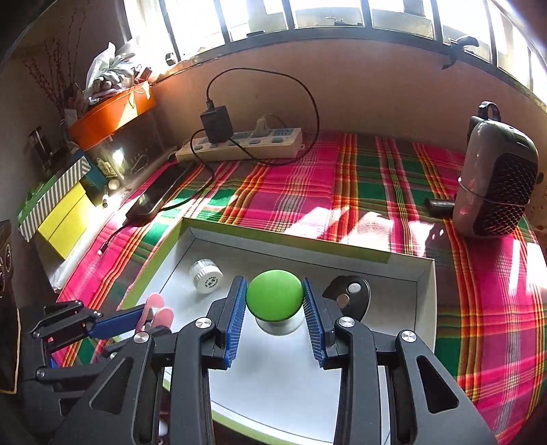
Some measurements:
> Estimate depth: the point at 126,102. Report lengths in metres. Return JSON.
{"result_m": 0.315}
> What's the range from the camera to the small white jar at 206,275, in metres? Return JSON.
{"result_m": 0.167}
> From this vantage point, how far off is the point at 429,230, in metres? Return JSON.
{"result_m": 0.183}
